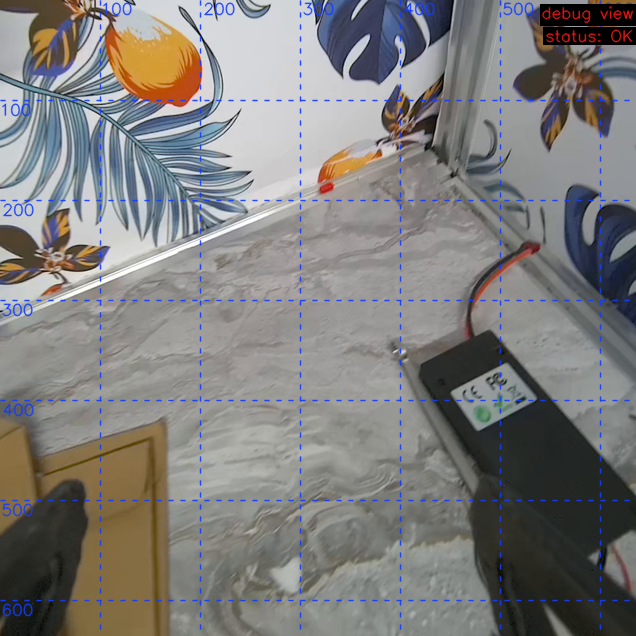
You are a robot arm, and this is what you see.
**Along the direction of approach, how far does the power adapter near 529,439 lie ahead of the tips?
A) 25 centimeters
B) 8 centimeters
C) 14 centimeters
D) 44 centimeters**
C

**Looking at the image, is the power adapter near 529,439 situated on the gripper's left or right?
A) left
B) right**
B

